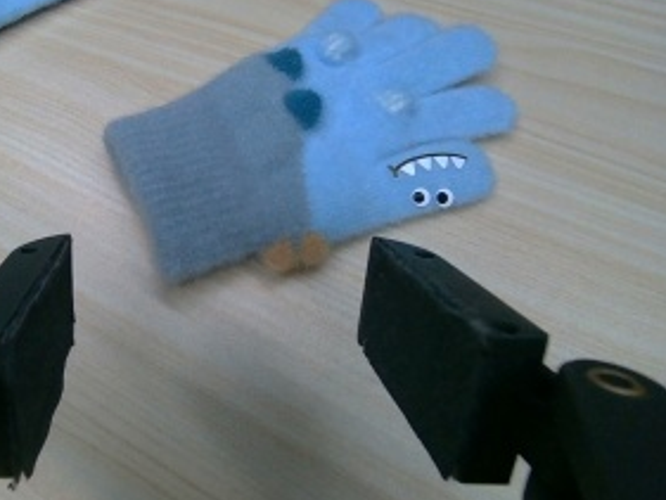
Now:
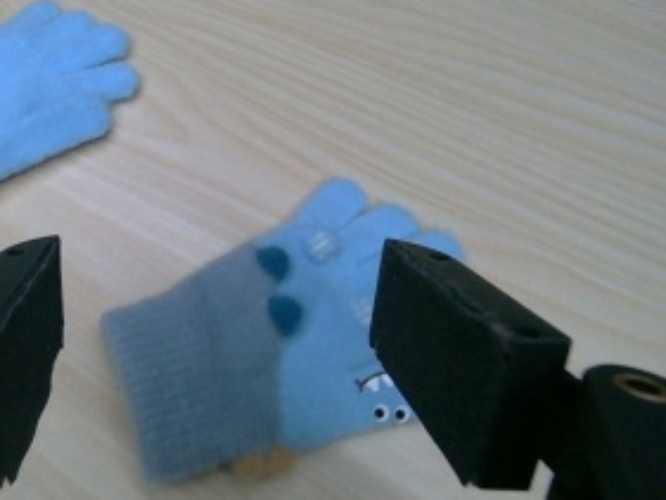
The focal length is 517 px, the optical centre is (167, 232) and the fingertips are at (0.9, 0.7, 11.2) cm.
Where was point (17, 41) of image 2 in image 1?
out of view
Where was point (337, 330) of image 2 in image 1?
[363, 120]
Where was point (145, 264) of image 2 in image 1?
[149, 92]
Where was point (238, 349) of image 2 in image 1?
[255, 145]
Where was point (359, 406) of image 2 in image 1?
[395, 190]
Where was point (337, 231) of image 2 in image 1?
[353, 34]
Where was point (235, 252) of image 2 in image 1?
[245, 61]
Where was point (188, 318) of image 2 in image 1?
[198, 121]
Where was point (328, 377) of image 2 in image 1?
[357, 165]
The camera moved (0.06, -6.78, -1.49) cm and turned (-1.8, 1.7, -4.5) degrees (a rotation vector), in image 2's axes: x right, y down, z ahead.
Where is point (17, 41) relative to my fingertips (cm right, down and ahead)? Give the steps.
In image 1: out of view, so can't triangulate
Estimated depth ≈ 23.3 cm
Right of the camera = (x − centre x) × depth / focal length = (17 − 167) × 23.3 / 517 = -6.8 cm
Down from the camera = (y − centre y) × depth / focal length = (41 − 232) × 23.3 / 517 = -8.6 cm
From the fingertips = (right, down, depth) − fingertips = (-6.8, -8.6, 23.3) − (0.9, 0.7, 11.2) = (-7.7, -9.3, 12.1) cm
Between the fingers? no
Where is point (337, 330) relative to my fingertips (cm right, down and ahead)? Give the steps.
In image 1: (363, 120)
Lens distortion: small
With the camera's turn undone = (363, 120) rotated by (1.8, -1.7, 4.5) degrees = (356, 119)
Shift in y = 119 − 330 = -211 px
Pixels from centre = 119 − 232 = -113 px
Depth = (focal length × move down − pixels from centre × move ahead) / shift = (517 × (-6.78) − (-113) × (-1.49)) / (-211) = (-3505.26 − 168.37) / (-211) = -3673.63 / (-211) = 17.4 cm
Right of the camera = (x − centre x) × depth / focal length = (337 − 167) × 17.4 / 517 = 5.7 cm
Down from the camera = (y − centre y) × depth / focal length = (330 − 232) × 17.4 / 517 = 3.3 cm
From the fingertips = (right, down, depth) − fingertips = (5.7, 3.3, 17.4) − (0.9, 0.7, 11.2) = (4.8, 2.6, 6.2) cm
Between the fingers? no
